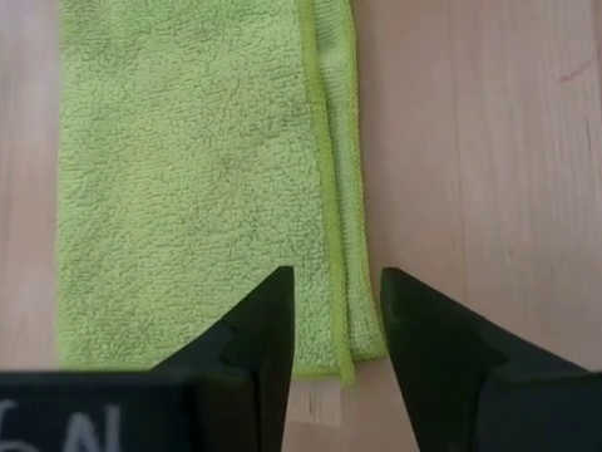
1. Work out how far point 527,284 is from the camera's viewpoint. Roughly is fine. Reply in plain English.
Relative to the camera, point 527,284 sits at a depth of 137 millimeters.
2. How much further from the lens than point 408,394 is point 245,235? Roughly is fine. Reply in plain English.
In this image, point 245,235 is behind point 408,394 by roughly 86 millimeters.
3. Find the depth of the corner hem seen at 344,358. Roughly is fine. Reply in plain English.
The estimated depth of the corner hem seen at 344,358 from the camera is 154 millimeters.
